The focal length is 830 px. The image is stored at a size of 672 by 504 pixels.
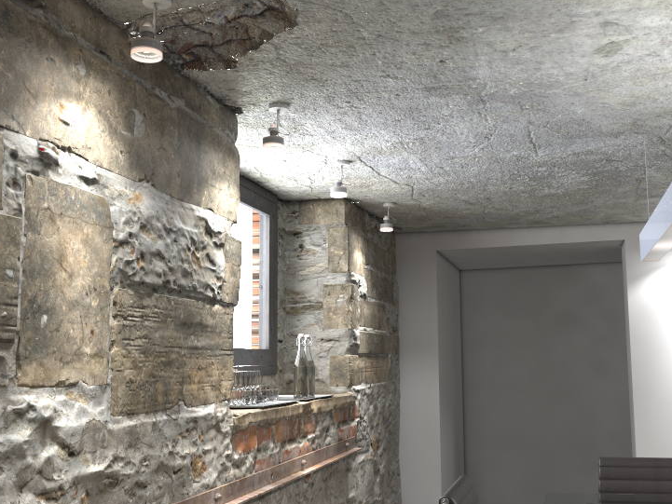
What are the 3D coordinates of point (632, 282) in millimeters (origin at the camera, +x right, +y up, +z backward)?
(1990, -207, -5437)

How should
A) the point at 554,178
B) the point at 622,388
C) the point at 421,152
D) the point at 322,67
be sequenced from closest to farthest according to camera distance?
1. the point at 322,67
2. the point at 421,152
3. the point at 554,178
4. the point at 622,388

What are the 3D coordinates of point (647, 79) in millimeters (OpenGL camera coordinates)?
(1025, 569, -2661)

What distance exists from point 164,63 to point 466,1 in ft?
3.13

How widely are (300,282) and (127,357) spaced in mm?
2420

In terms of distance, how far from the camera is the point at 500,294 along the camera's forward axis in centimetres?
701

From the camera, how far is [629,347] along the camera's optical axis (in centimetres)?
546

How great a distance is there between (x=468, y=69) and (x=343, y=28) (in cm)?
50

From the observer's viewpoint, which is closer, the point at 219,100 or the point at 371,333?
the point at 219,100

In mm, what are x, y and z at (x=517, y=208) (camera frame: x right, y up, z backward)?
(1102, 266, -4954)

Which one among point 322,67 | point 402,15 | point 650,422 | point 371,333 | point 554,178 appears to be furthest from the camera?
point 650,422

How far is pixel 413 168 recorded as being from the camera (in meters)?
3.91

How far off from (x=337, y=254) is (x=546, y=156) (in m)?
1.36

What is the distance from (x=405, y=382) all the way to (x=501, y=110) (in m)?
3.11

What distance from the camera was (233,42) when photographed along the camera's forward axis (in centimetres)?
241

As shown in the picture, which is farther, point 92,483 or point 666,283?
point 666,283

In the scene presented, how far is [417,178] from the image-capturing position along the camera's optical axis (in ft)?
13.6

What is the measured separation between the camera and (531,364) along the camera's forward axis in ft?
22.5

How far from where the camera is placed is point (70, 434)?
196cm

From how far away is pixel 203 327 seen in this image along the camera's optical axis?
2698 millimetres

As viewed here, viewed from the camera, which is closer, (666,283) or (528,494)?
(666,283)

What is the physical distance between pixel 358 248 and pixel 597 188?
1378 millimetres

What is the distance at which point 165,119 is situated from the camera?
2499mm
